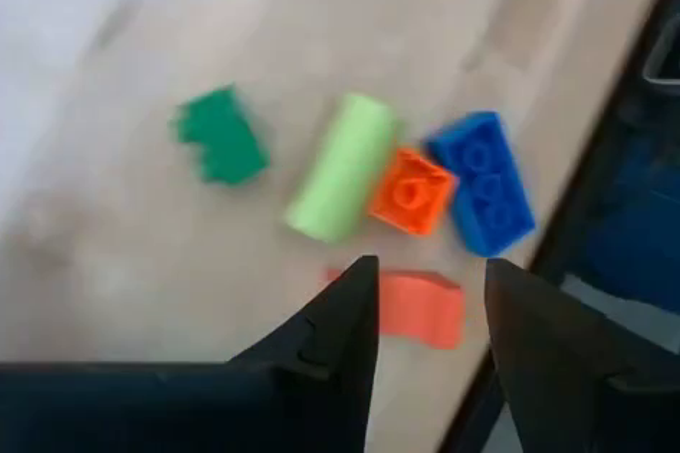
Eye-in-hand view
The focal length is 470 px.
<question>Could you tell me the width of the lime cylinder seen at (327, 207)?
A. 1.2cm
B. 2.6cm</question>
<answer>B</answer>
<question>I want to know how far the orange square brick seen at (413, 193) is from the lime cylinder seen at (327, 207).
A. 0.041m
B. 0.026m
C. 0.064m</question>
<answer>A</answer>
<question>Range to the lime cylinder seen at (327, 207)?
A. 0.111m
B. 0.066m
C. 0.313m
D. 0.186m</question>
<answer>D</answer>
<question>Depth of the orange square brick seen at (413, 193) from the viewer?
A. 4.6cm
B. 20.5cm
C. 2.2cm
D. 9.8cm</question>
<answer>B</answer>
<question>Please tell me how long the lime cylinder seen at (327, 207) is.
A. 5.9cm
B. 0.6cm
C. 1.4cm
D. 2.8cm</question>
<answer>A</answer>
